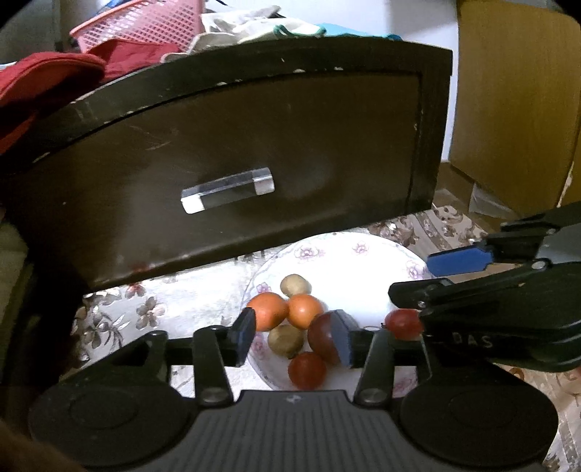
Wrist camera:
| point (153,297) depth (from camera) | 0.274 m |
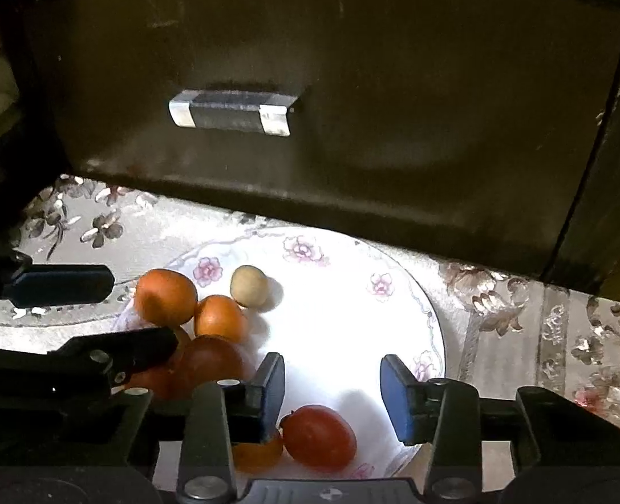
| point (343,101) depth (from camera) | 0.236 m |
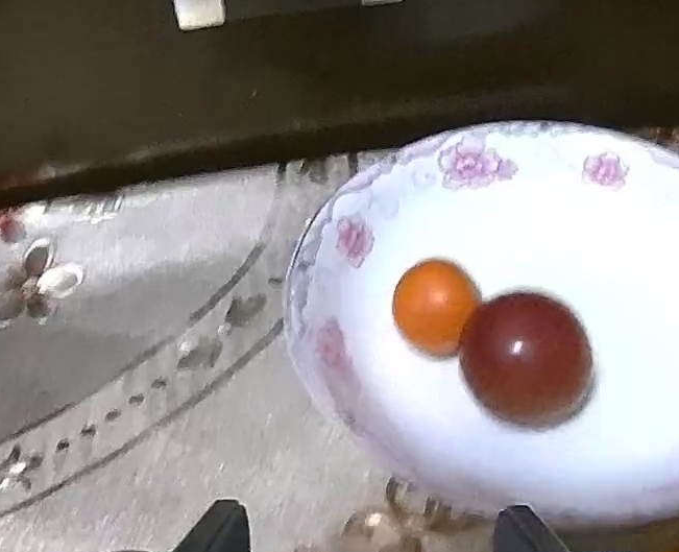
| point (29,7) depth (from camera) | 0.279 m |
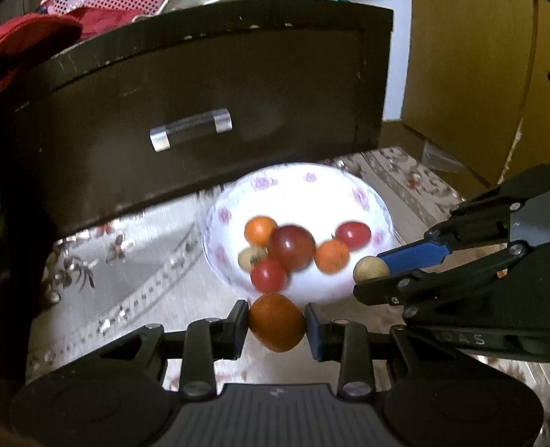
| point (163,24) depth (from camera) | 0.191 m |
